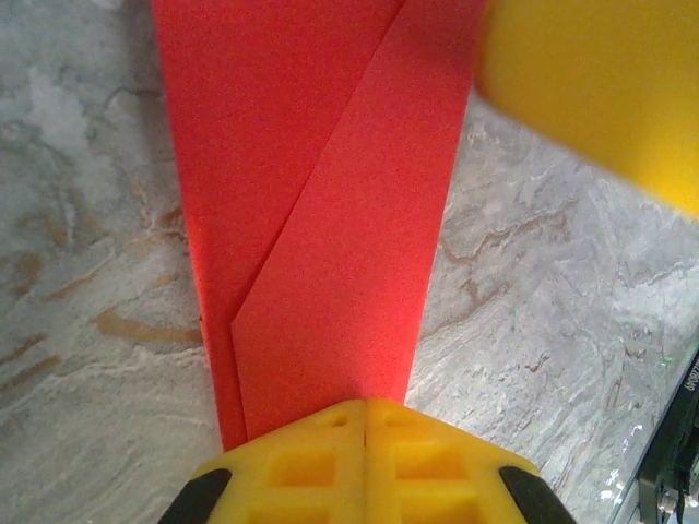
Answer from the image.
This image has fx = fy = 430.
- farther object (pixel x=451, y=264 | pixel x=354, y=80): pixel x=451, y=264
- pixel x=286, y=266 depth estimate (mm): 75
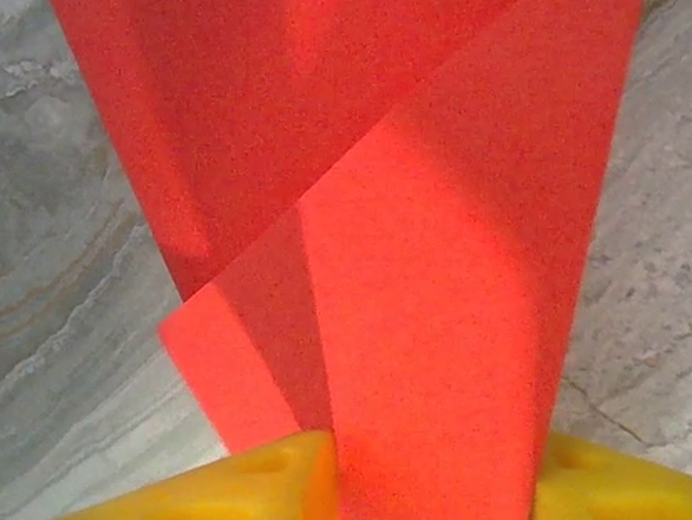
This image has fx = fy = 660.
- farther object (pixel x=577, y=460 | pixel x=635, y=182): pixel x=635, y=182
- pixel x=228, y=208 depth estimate (mm): 117
